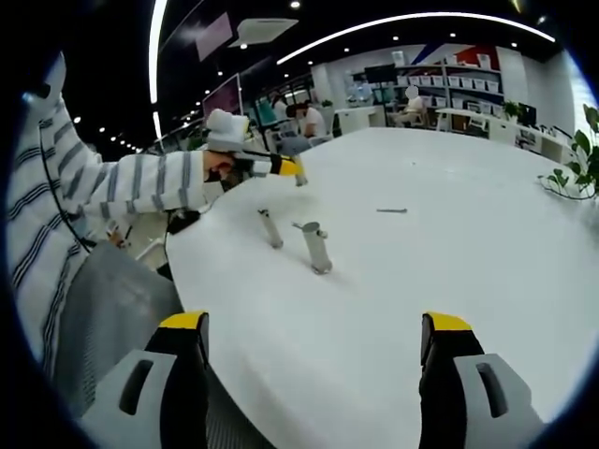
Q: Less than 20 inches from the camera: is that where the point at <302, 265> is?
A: Yes.
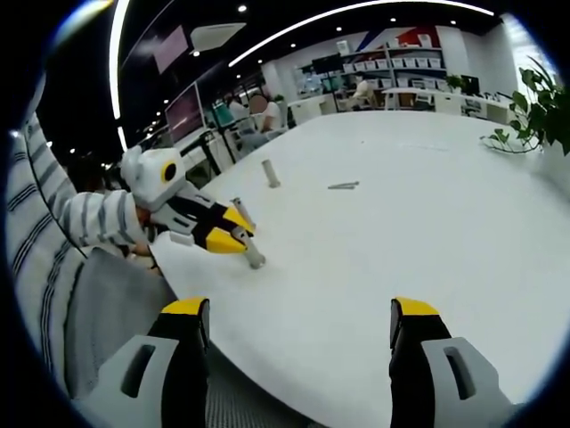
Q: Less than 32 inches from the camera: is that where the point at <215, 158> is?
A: No.
